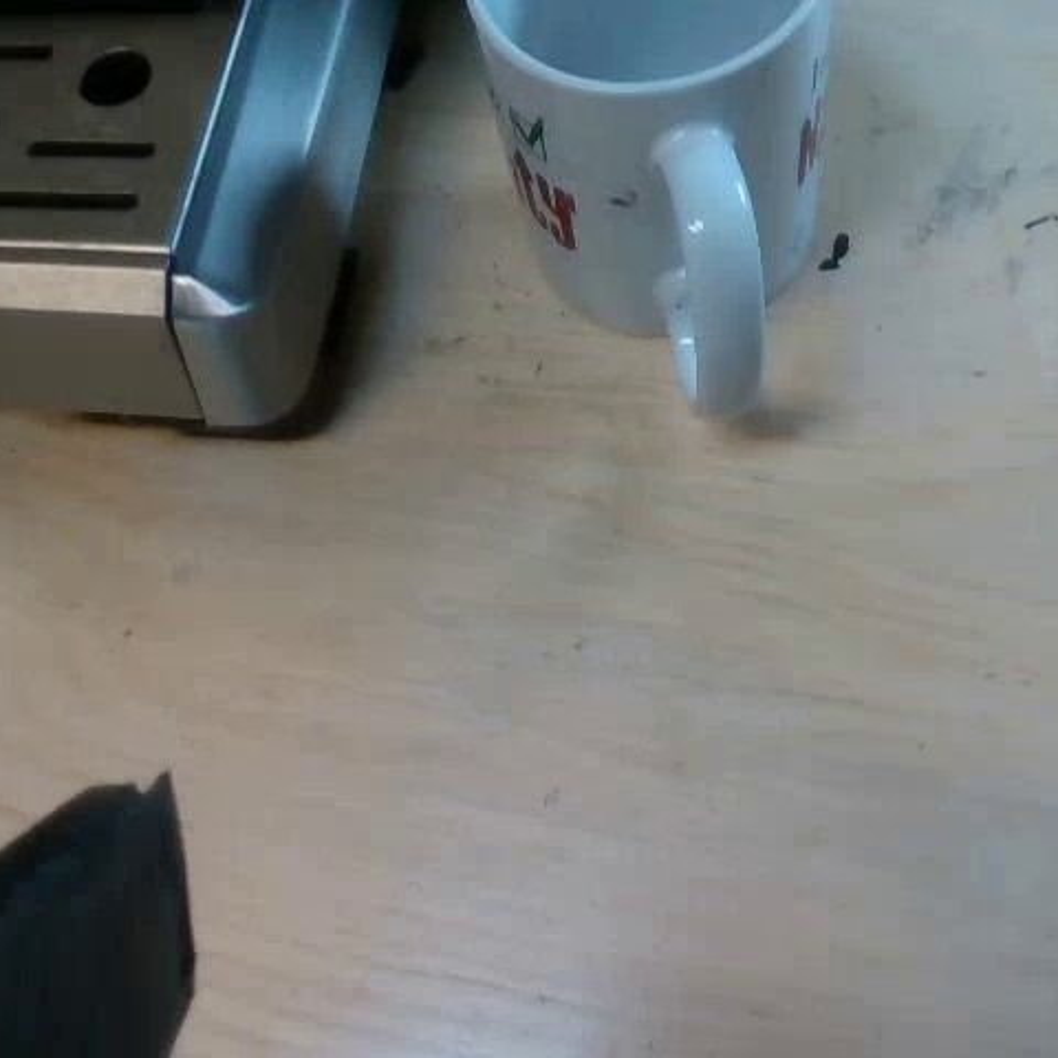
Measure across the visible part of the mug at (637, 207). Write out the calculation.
Real span ≈ 7.8 cm
Opposite edges: (527, 207), (818, 207)
Span in the image = 818 − 527 = 291 px
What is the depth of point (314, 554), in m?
0.352
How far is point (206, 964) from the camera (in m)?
0.310
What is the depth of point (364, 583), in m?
0.347
